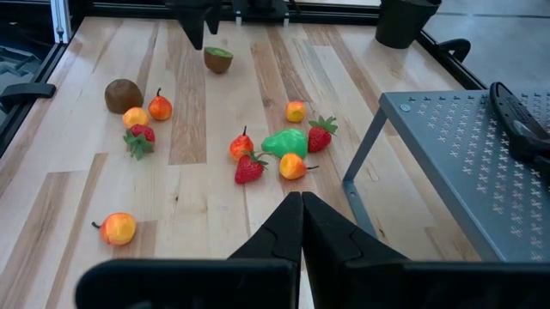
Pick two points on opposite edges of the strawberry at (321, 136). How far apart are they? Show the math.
Physical size ≈ 4.1 cm
Edges: (321, 148), (323, 119)
Size in pixels = √((323 - 321)² + (148 - 119)²) = 29 px
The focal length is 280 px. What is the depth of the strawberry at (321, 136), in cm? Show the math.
Distance from the camera = focal length × physical size / size in pixels = 280 × 4.1 / 29 = 39.6 cm
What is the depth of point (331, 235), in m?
0.069
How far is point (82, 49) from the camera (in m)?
0.484
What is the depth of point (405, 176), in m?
0.372
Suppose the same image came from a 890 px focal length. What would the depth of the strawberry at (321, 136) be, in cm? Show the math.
Distance from the camera = focal length × physical size / size in pixels = 890 × 4.1 / 29 = 125.8 cm
